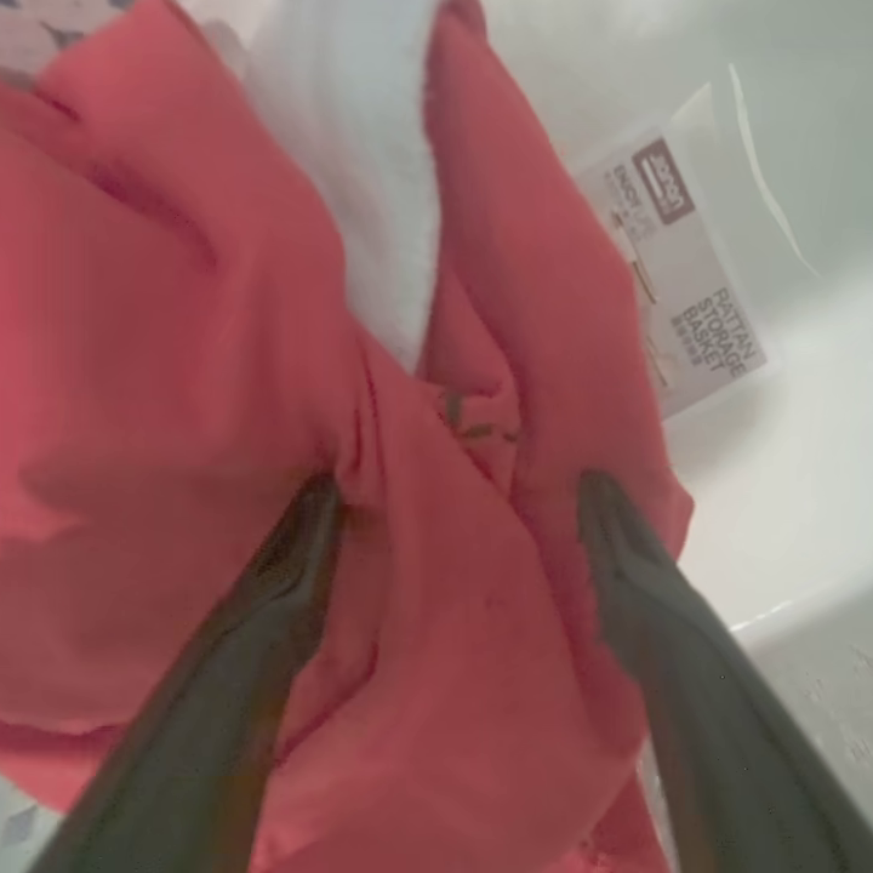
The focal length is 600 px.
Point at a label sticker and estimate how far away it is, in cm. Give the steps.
Position in the image: (702, 337)
Opposite edges: (611, 146), (718, 389)
Span in pixels = √((718 - 611)² + (389 - 146)²) = 266 px
Physical span ≈ 6.2 cm
Distance = focal length × physical span / span in pixels = 600 × 6.2 / 266 = 14.0 cm
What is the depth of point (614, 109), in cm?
12.9
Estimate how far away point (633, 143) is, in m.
0.132
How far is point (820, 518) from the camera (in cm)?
15.5
